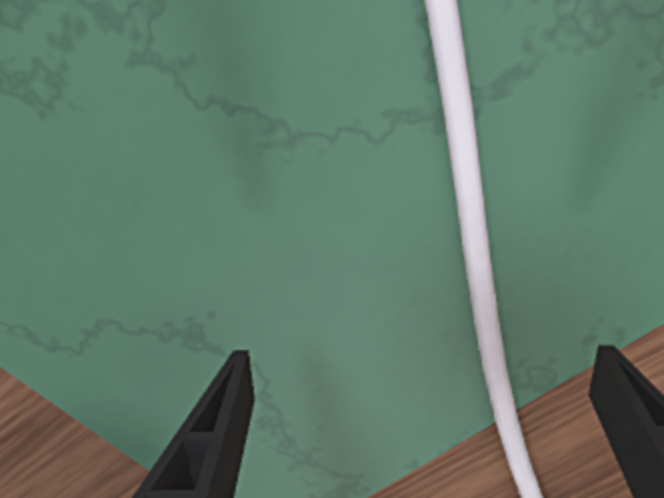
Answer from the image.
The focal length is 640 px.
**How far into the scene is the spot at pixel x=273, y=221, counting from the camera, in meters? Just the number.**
0.153

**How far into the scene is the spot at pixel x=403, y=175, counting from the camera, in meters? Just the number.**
0.145

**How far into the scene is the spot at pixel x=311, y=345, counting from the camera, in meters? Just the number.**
0.169

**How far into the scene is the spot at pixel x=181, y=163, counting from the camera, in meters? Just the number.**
0.147

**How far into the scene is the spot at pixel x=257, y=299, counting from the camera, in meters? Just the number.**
0.163

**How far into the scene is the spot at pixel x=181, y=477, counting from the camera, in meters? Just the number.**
0.104

